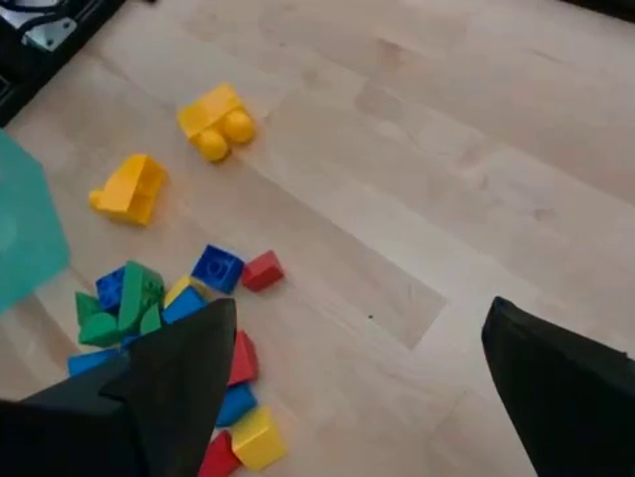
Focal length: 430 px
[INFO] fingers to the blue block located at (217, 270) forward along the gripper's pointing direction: 9.6 inches
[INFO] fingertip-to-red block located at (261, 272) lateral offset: 2.4 inches left
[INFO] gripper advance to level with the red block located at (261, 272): 9.1 inches
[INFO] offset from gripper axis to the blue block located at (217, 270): 4.0 inches left and 3.9 inches down
